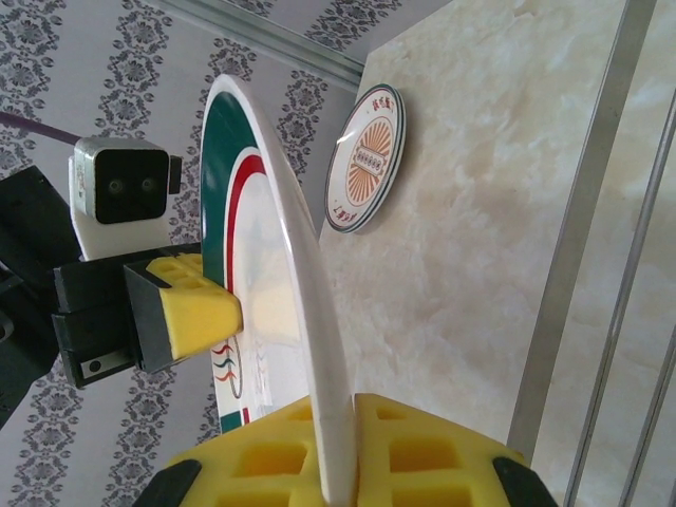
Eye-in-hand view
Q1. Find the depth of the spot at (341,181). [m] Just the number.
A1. 0.631

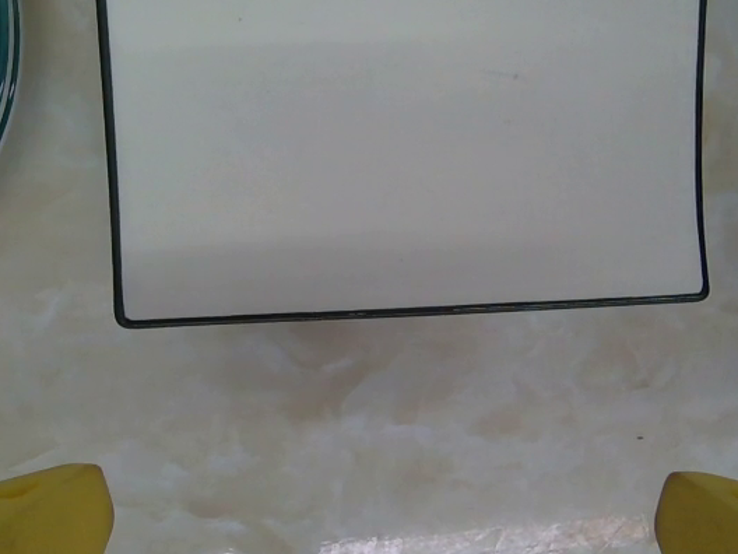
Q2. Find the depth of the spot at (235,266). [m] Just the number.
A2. 0.191

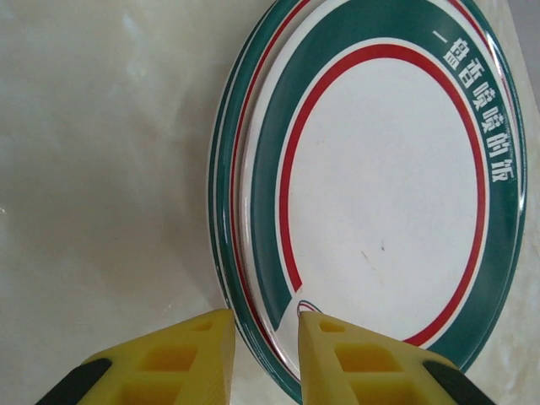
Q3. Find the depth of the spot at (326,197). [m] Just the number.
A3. 0.144

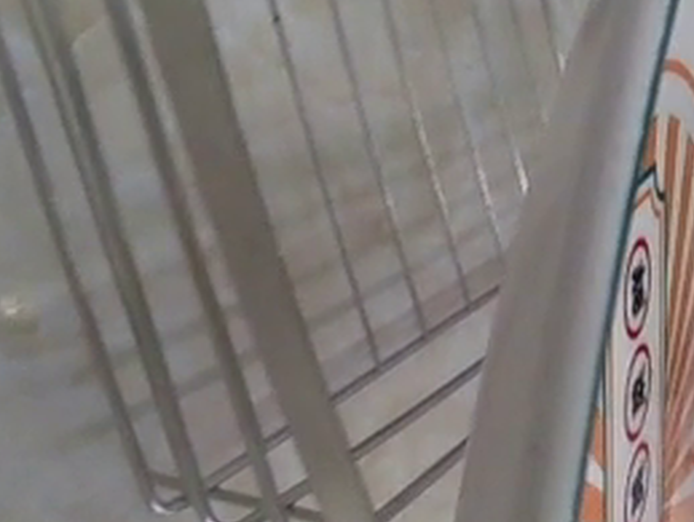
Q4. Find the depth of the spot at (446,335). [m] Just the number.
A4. 0.423

